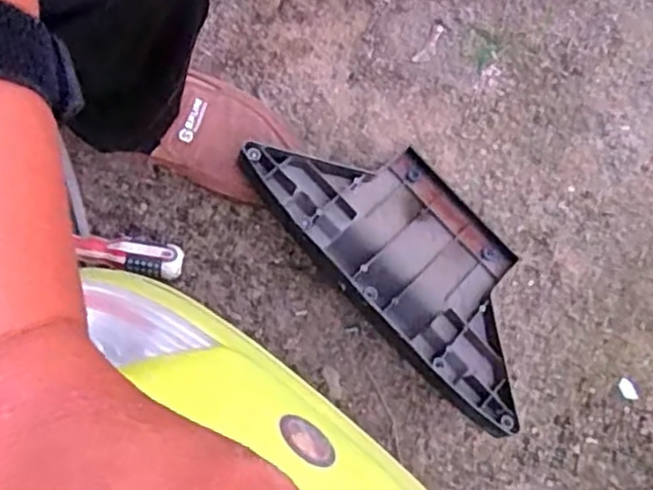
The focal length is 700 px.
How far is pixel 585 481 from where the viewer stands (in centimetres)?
64.6

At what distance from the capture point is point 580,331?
0.670 metres

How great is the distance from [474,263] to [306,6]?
317mm

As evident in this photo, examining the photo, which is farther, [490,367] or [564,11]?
[564,11]

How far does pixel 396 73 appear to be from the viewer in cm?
71.0

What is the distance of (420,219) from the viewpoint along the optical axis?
0.672 m

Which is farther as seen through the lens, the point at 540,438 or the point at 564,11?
the point at 564,11

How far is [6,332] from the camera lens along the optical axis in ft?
0.481

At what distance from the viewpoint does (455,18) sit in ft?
2.339

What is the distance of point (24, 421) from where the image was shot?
0.134 m

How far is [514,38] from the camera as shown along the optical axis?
28.10 inches

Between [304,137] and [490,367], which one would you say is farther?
[304,137]

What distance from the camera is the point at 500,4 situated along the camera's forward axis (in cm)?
71.8

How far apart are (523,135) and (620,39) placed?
0.144m

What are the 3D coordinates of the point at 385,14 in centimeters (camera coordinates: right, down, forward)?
(6.1, -23.7, 71.8)

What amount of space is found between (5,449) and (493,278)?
575 millimetres

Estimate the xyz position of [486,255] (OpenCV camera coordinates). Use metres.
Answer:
(0.154, 0.010, 0.670)

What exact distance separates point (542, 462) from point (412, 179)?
292 millimetres

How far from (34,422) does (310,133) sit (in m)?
0.585

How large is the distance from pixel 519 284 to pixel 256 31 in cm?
36.8

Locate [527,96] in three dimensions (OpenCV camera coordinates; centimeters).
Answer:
(20.4, -15.0, 70.7)
